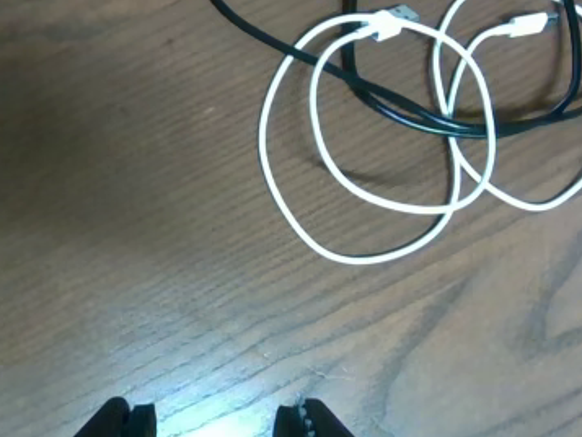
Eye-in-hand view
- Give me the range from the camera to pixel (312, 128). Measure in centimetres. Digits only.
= 25.6
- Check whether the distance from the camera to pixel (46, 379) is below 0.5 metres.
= Yes
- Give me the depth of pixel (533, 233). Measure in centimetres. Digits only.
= 28.7
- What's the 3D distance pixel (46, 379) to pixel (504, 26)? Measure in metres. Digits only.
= 0.280
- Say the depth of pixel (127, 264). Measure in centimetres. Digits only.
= 22.2
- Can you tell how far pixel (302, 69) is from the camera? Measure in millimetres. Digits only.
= 258
